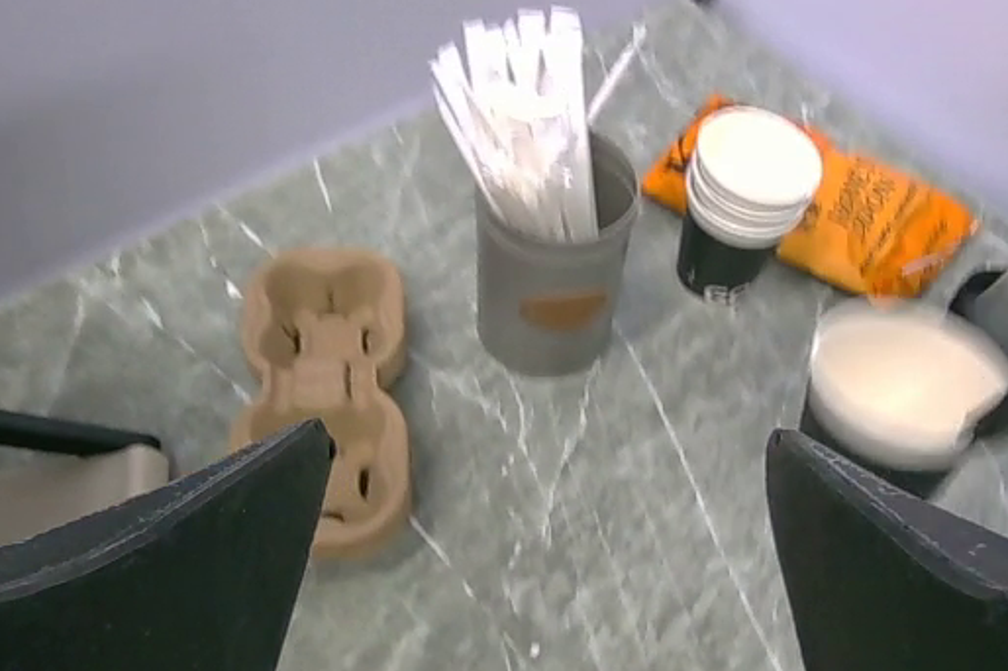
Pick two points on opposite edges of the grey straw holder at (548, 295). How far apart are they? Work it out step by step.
True span ≈ 9.5 cm
Edge pixels: (478, 256), (625, 254)
Span in pixels = √((625 - 478)² + (256 - 254)²) = 147 px
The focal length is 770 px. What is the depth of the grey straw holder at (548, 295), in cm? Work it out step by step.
Depth = focal length · true span / span in pixels = 770 · 9.5 / 147 = 49.8 cm
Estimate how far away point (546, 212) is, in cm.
42.2
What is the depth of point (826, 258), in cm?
63.8
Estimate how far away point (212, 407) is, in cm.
54.1
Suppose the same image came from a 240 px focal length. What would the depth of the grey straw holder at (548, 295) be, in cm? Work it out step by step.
Depth = focal length · true span / span in pixels = 240 · 9.5 / 147 = 15.5 cm
